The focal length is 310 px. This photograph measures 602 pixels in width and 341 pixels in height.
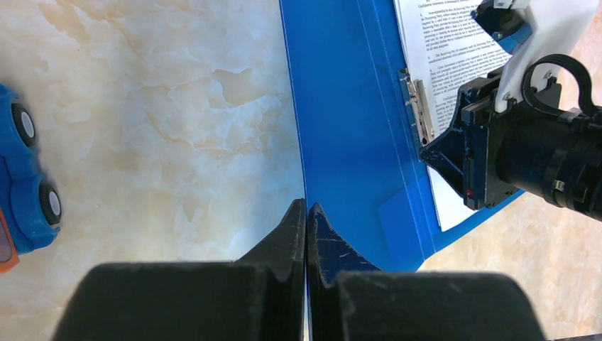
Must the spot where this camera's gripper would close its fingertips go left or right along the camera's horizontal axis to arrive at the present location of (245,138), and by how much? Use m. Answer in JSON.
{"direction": "left", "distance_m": 0.048}

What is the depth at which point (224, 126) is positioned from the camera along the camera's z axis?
23.8 cm

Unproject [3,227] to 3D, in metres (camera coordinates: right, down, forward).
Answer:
(-0.150, 0.028, 0.150)

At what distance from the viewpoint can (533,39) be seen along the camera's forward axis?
0.558 feet

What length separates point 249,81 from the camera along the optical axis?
24.4 centimetres

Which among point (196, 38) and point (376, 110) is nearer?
point (196, 38)

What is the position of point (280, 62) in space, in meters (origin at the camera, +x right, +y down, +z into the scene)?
(-0.021, -0.090, 0.255)

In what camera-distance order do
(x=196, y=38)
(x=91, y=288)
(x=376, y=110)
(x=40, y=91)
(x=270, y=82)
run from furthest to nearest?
(x=376, y=110) → (x=270, y=82) → (x=196, y=38) → (x=40, y=91) → (x=91, y=288)

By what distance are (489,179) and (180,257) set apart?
23.6cm

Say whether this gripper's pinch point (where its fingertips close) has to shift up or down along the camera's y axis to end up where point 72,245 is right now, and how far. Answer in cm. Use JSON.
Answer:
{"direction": "down", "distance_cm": 3.0}

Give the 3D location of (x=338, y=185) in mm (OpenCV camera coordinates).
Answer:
(30, 14, 290)

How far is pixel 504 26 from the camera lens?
177 millimetres

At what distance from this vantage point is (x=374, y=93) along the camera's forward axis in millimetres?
300

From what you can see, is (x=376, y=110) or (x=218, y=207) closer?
(x=218, y=207)

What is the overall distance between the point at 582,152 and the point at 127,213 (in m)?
0.29

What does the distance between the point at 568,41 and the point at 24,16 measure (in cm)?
32.4

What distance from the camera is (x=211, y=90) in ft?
0.76

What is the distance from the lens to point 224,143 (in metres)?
0.24

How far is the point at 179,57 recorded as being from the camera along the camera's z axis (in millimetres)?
220

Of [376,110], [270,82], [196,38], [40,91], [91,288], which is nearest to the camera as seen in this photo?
[91,288]

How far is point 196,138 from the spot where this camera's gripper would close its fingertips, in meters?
0.12

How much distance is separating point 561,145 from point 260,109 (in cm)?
20.6

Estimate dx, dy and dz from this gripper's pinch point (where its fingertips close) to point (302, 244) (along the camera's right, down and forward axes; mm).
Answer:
(-1, 3, -57)

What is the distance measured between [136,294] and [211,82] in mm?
221

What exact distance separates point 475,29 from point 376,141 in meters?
0.20

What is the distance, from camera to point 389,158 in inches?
12.43

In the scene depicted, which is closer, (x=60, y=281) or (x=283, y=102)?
(x=60, y=281)
